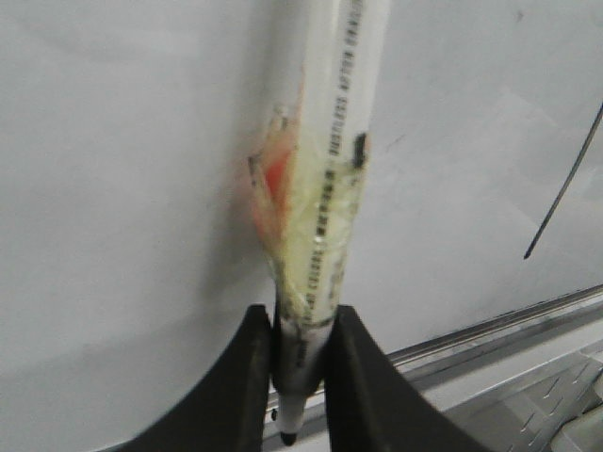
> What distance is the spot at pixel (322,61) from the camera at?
I'd estimate 8 cm.
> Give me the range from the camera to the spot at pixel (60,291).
Depth: 10 cm.
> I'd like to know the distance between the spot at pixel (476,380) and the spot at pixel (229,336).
Around 18 cm.
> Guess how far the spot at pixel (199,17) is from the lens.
The depth is 9 cm.
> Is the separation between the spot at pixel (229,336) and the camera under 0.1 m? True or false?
false
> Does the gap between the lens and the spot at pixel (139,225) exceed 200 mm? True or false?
false
